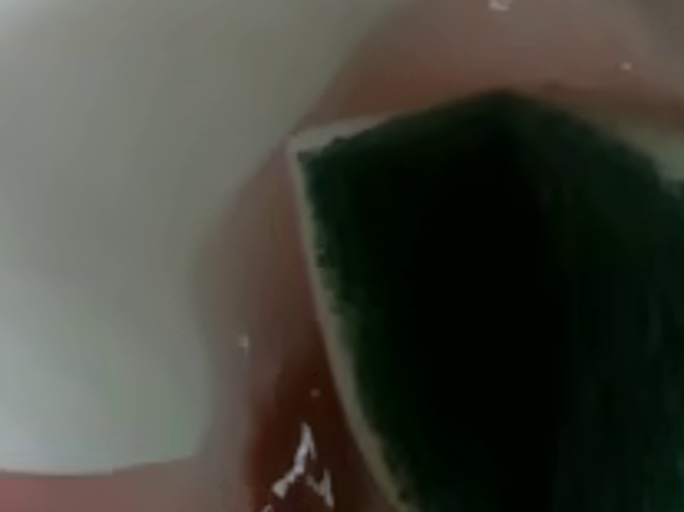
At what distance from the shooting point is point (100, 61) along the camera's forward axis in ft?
0.357

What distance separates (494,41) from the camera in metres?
0.103

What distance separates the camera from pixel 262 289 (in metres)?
0.110

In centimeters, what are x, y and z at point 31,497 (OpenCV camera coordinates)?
(-3.1, 2.5, 11.8)

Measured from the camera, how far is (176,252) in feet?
0.365

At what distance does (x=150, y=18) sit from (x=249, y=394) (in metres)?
0.038

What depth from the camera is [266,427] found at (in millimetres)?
112

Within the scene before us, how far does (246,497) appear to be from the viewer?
0.373 feet

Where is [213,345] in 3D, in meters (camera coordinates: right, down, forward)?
(-0.012, 0.009, 0.112)

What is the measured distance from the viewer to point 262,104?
108 mm

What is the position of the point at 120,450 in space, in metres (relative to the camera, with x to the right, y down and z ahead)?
(-0.022, 0.020, 0.116)

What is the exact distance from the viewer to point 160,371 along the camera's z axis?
114mm

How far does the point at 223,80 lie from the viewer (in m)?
0.108
